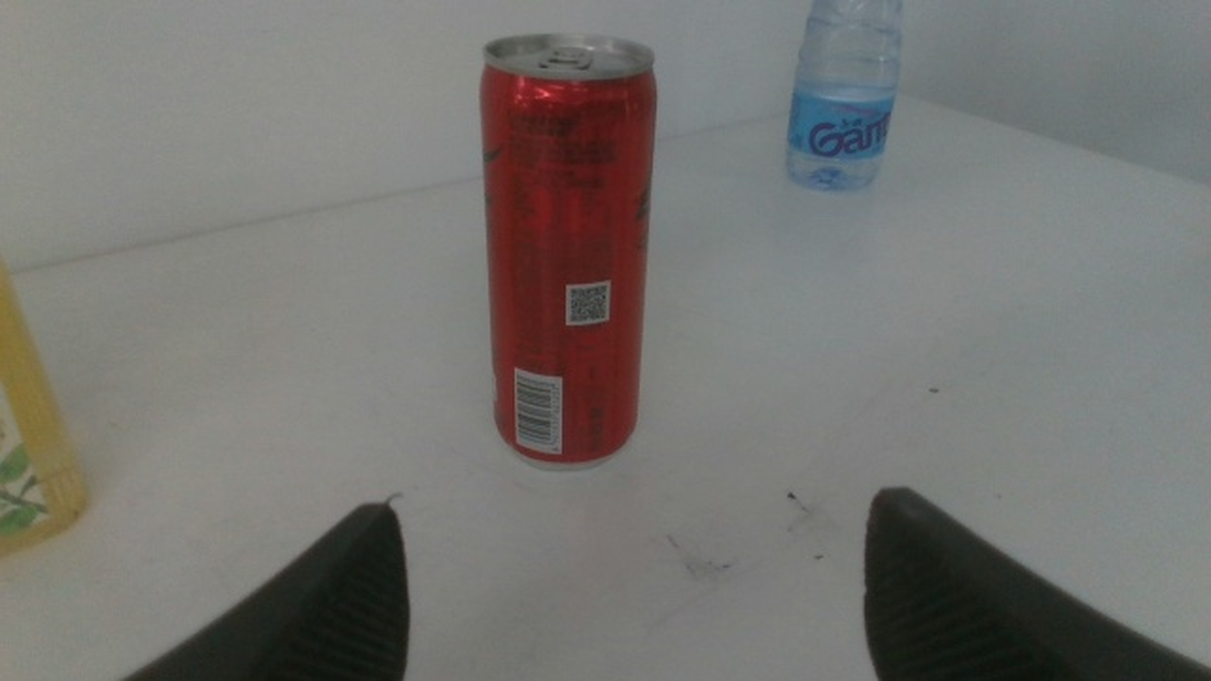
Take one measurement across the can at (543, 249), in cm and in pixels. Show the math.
Real size: about 5.5 cm
Edges: (487, 249), (646, 249)
Apparent size = 646 - 487 = 159 px
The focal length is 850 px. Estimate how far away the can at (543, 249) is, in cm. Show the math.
Distance = focal length * real size / apparent size = 850 * 5.5 / 159 = 29.4 cm
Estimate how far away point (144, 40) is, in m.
0.454
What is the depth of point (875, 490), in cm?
32.5
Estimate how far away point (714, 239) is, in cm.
51.4
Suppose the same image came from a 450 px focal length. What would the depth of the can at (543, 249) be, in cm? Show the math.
Distance = focal length * real size / apparent size = 450 * 5.5 / 159 = 15.6 cm
